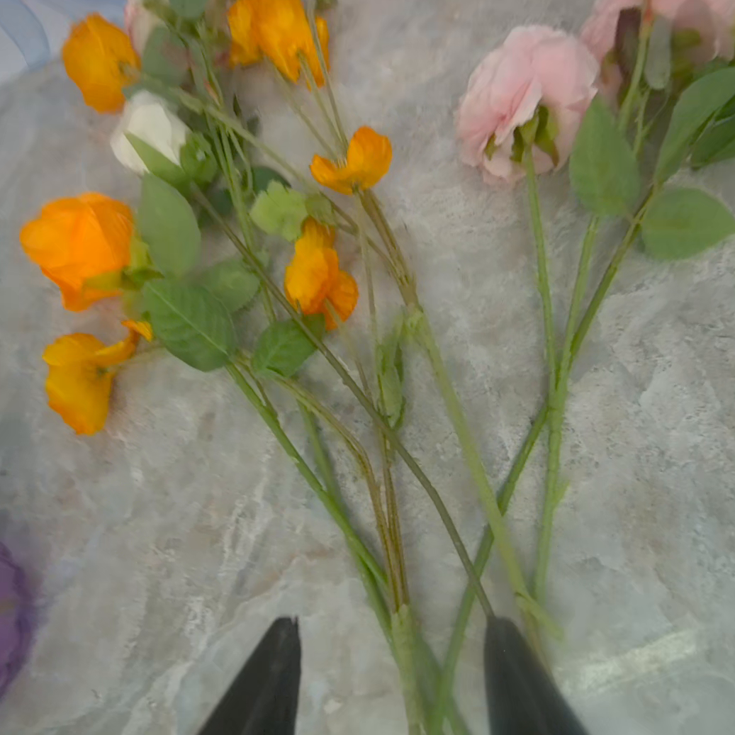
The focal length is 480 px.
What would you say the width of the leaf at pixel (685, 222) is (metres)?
0.045 meters
